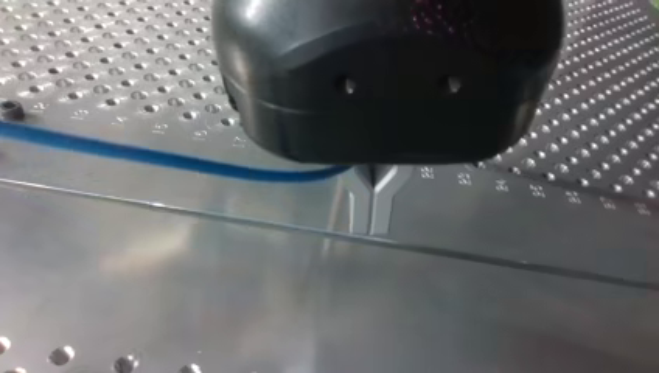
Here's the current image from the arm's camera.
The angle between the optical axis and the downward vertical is 49°.
